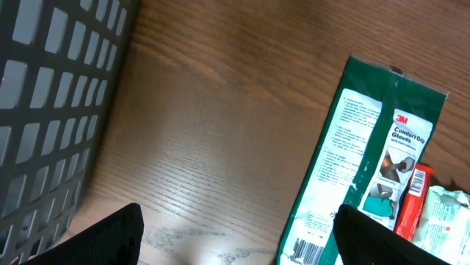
Q: A caption banner slides in from one edge of the photo. From which edge, top or bottom, must it come to cover the packet at (423, 173) before the green pack?
(A) bottom
(B) top
A: (A)
Q: Which of the green pack or the packet at (423, 173) has the larger y coordinate if y increases upward in the image?
(A) the green pack
(B) the packet
A: (A)
Q: Would tapping the packet at (423, 173) from the left move it closer to the middle of the image?
(A) no
(B) yes
A: (A)
Q: If a crop mistakenly cut the green pack out of the photo, which half was removed, left or right?
(A) left
(B) right
A: (B)
Q: Pushing it toward the image centre, which direction does the grey basket at (64, 35) go: left or right?
(A) right
(B) left
A: (A)
